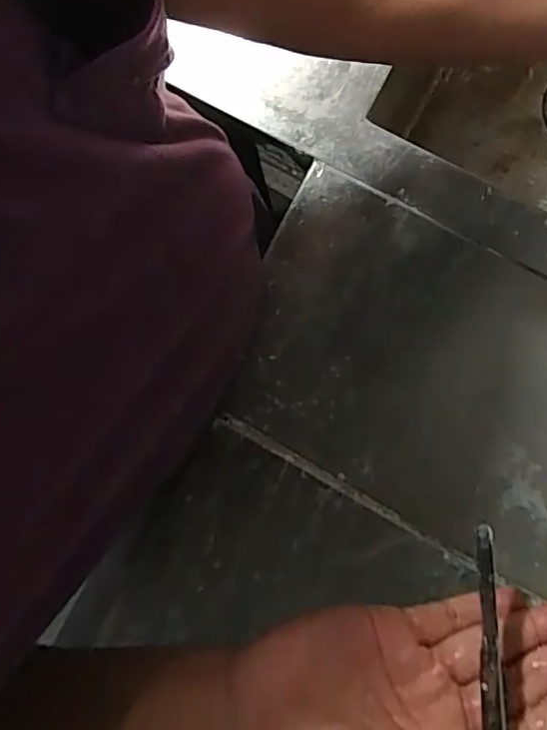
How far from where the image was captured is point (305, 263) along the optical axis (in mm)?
435

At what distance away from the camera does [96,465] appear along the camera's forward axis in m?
0.267

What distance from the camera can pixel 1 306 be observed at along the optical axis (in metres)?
0.193

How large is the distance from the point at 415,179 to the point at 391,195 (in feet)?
0.073

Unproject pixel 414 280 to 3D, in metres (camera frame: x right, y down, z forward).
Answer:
(0.106, -0.065, 0.422)

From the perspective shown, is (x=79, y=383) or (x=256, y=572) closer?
(x=79, y=383)

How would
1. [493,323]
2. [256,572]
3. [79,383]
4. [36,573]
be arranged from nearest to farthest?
[79,383], [36,573], [493,323], [256,572]

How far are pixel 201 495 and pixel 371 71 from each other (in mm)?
325

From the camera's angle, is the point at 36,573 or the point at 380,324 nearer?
the point at 36,573

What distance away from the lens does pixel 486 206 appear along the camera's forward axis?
398mm

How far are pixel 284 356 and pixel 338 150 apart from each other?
158mm

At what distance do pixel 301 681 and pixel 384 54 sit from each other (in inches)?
11.07

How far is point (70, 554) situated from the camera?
281 mm

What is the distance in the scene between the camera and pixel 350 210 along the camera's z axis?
424mm

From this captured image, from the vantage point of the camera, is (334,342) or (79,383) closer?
(79,383)

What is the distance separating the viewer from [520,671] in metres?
0.311

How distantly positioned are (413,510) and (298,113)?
299 mm

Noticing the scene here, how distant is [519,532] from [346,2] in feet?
1.216

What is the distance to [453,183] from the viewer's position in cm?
40.2

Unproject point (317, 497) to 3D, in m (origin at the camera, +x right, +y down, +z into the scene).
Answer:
(0.037, 0.076, 0.440)

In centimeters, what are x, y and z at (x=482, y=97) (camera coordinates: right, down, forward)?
(26.9, -33.8, 64.8)

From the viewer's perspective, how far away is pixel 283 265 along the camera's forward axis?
43.9 centimetres

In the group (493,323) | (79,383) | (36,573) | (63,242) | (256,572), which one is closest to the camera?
(63,242)
